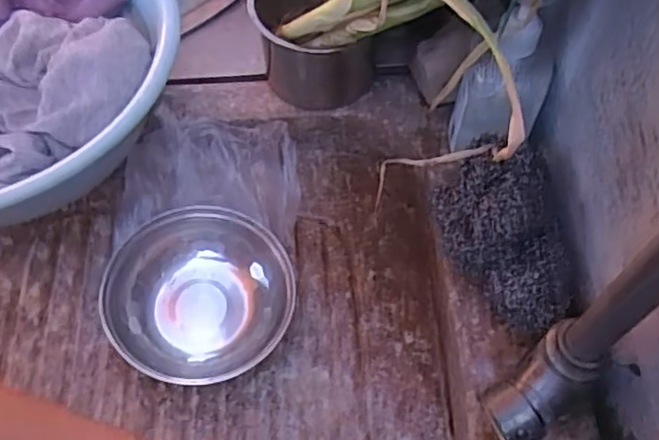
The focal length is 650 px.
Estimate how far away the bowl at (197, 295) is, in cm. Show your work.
Opposite edges: (97, 300), (297, 300)
Actual size: about 15.6 cm
Size in the image = 297 - 97 = 200 px
Depth = focal length * actual size / size in the image = 650 * 15.6 / 200 = 50.7 cm
